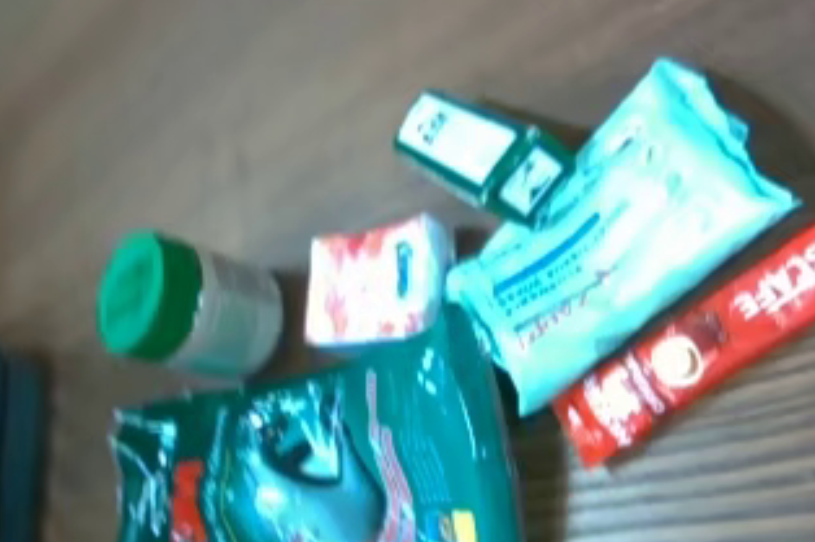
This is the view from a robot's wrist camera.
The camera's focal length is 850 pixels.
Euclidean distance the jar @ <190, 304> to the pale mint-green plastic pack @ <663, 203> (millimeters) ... 228
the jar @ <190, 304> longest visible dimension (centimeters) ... 9.8
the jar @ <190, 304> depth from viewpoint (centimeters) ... 42.3
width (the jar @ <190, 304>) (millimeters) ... 62
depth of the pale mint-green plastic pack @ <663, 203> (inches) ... 11.2
